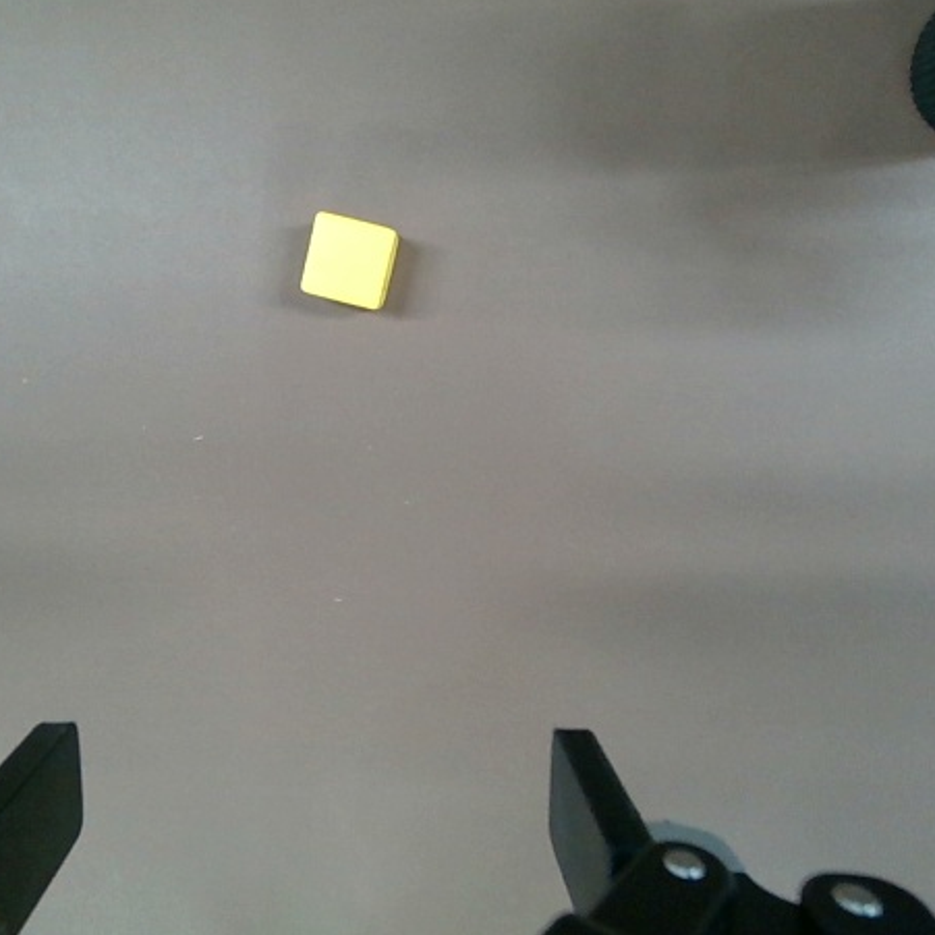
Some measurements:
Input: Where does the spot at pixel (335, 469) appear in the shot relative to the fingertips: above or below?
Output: The spot at pixel (335, 469) appears above the fingertips in the shot.
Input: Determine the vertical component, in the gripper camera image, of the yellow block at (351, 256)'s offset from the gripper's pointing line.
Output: I'd say 14.3cm up.
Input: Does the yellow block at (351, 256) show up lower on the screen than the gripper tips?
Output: No.
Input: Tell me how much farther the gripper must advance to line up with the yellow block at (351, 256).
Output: 34.3cm ahead.
